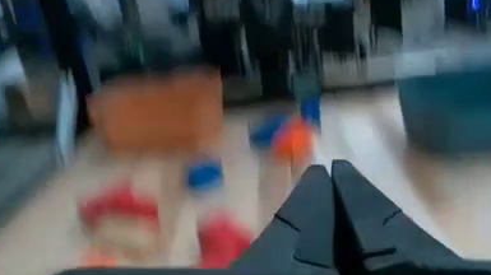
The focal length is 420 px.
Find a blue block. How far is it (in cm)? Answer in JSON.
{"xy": [203, 175], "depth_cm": 51.6}
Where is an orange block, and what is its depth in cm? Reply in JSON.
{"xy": [291, 149], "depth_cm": 57.7}
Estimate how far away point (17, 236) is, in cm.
47.6
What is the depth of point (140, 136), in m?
0.641
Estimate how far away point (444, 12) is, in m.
4.456
